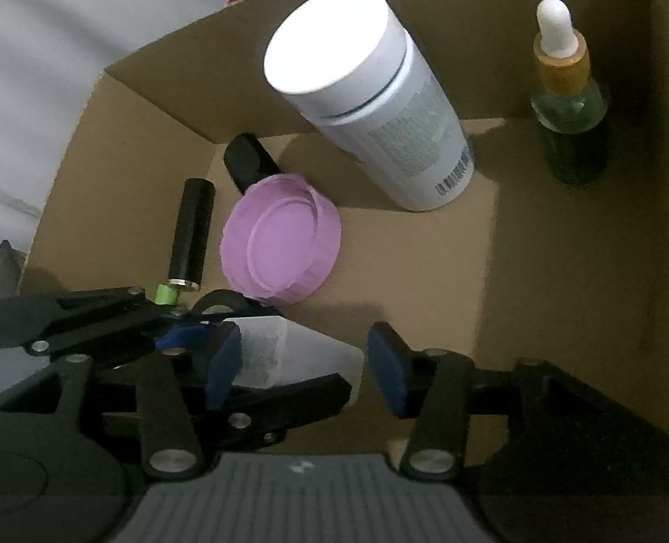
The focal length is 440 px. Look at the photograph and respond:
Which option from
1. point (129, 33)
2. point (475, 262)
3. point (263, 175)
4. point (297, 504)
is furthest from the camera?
point (129, 33)

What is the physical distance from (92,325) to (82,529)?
15.3 cm

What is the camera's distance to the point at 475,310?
22.0 cm

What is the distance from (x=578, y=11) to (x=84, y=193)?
298mm

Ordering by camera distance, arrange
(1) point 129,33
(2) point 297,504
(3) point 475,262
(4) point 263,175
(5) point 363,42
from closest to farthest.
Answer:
(2) point 297,504 < (5) point 363,42 < (3) point 475,262 < (4) point 263,175 < (1) point 129,33

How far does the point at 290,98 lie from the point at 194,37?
9.9 centimetres

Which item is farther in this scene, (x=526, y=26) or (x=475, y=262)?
(x=475, y=262)

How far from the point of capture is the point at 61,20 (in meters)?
0.809

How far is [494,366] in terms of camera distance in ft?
0.683

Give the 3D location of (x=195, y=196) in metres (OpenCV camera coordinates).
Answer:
(-0.102, -0.055, 0.311)

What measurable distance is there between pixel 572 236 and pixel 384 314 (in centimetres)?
11.1

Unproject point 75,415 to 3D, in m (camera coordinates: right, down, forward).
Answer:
(-0.044, 0.026, 0.064)

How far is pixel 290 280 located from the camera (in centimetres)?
25.9

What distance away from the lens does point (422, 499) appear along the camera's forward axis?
52 millimetres

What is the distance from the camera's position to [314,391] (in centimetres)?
15.9

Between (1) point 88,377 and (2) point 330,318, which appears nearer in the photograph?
(1) point 88,377

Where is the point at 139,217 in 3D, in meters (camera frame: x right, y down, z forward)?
(-0.139, -0.037, 0.292)

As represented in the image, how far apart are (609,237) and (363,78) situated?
0.470ft

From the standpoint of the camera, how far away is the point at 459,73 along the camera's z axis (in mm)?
204

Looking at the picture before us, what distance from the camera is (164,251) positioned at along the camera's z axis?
31.5 centimetres

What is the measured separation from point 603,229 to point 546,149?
5.1 cm

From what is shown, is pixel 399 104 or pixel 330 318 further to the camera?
pixel 330 318

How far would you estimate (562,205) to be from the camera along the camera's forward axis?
0.206 meters
